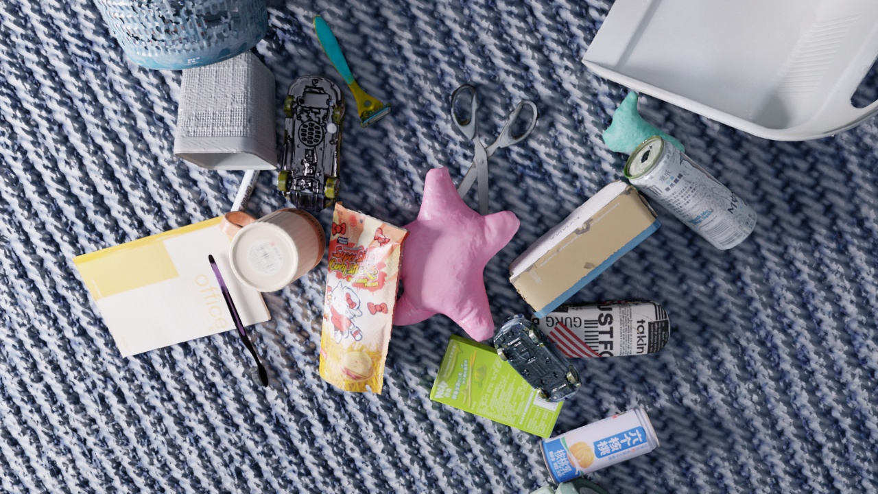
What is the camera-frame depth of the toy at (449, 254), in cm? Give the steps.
Edge pixels: (441, 166), (404, 326)
Actual span parallel to the image plane: about 18.9 cm
Span in pixels = sqrt((441 - 404)^2 + (326 - 166)^2) = 164 px
Focal length: about 630 px
Distance = focal length * actual span / span in pixels = 630 * 18.9 / 164 = 72.6 cm
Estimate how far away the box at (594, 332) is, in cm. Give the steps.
Edge pixels: (543, 332), (670, 324)
Actual span parallel to the image plane: about 14.9 cm
Span in pixels = sqrt((670 - 543)^2 + (332 - 324)^2) = 127 px
Distance = focal length * actual span / span in pixels = 630 * 14.9 / 127 = 73.9 cm
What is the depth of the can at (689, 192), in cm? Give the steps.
Edge pixels: (633, 151), (747, 236)
Actual span parallel to the image plane: about 15.6 cm
Span in pixels = sqrt((747 - 633)^2 + (236 - 151)^2) = 142 px
Distance = focal length * actual span / span in pixels = 630 * 15.6 / 142 = 69.2 cm
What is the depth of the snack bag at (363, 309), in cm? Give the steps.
Edge pixels: (372, 217), (343, 390)
Actual span parallel to the image plane: about 20.6 cm
Span in pixels = sqrt((372 - 343)^2 + (390 - 217)^2) = 175 px
Distance = focal length * actual span / span in pixels = 630 * 20.6 / 175 = 74.2 cm
